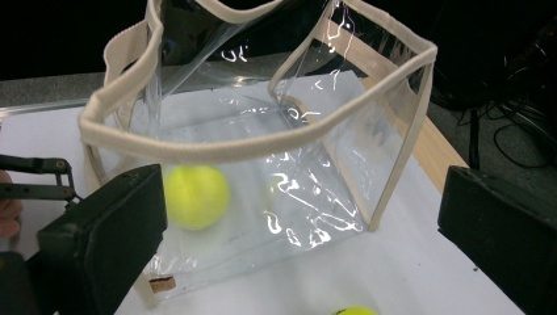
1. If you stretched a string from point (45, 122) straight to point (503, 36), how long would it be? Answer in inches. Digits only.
62.1
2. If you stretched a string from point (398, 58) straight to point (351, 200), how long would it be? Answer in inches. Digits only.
6.7
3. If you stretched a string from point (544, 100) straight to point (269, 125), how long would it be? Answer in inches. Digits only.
70.8
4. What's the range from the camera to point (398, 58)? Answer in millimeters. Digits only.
260
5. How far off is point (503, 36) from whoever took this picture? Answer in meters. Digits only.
1.199
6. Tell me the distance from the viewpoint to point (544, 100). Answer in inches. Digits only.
58.6
